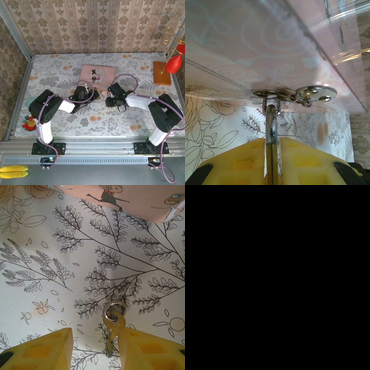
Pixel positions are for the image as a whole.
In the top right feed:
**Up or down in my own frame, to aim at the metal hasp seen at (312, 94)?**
up

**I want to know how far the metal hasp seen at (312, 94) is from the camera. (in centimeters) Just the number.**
5

